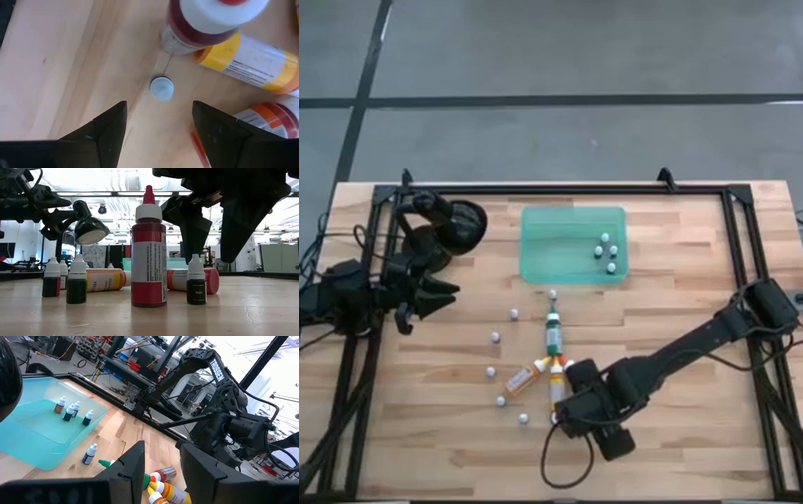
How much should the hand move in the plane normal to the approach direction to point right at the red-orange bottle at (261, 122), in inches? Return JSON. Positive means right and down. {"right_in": 3.1, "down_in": 0.5}
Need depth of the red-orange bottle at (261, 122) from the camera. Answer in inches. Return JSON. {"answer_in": 4.6}
